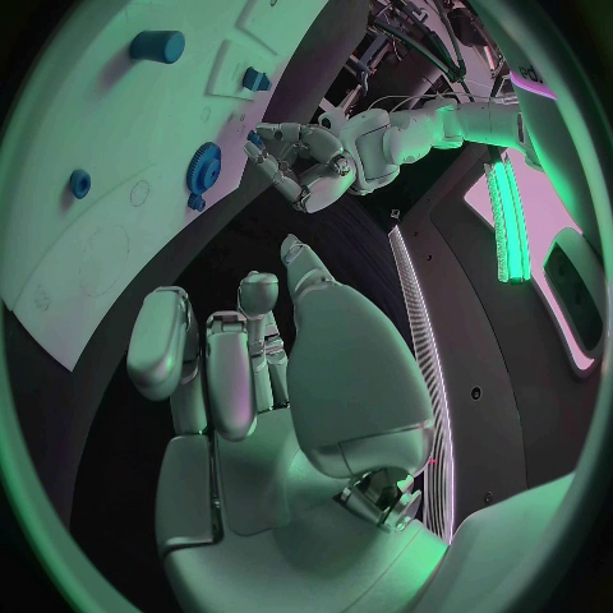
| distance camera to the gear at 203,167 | 6.7 in. |
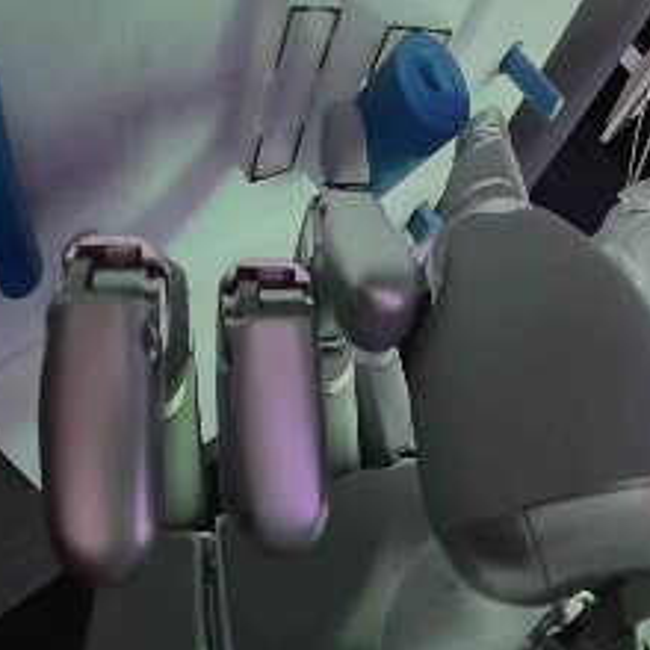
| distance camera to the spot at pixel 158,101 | 3.9 in. |
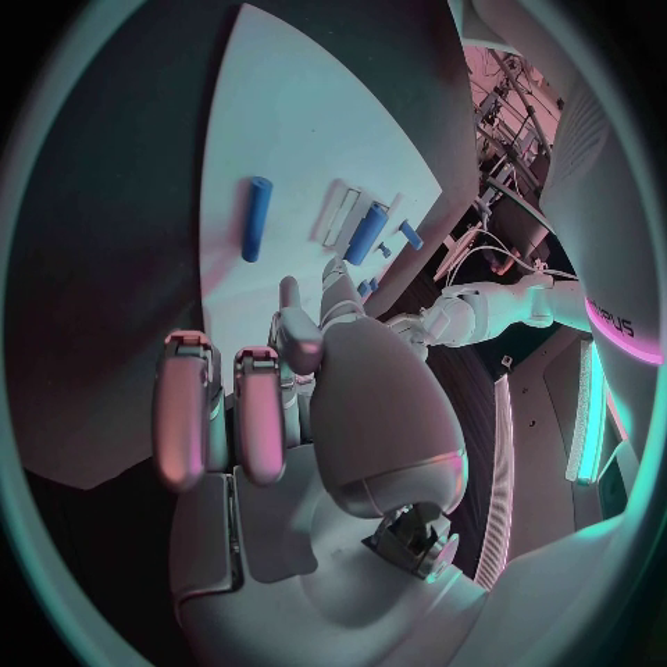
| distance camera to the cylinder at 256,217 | 4.1 in. |
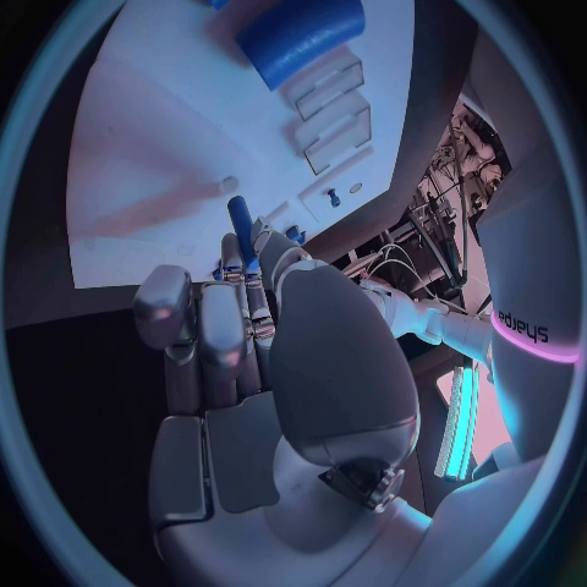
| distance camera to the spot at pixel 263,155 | 5.0 in. |
